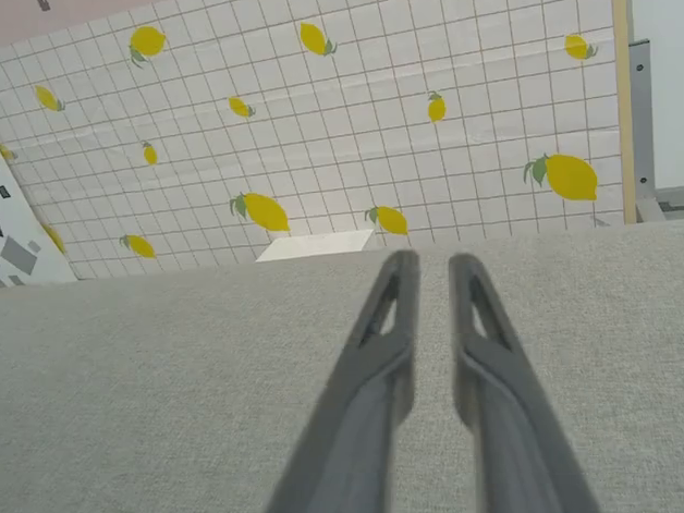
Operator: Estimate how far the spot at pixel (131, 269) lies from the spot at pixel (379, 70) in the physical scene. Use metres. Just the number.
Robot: 0.77
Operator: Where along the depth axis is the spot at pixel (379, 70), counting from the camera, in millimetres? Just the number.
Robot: 868
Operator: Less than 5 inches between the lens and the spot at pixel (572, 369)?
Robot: no
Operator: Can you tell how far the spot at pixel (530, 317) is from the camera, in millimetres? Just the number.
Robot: 316
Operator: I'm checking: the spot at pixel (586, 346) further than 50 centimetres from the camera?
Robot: no
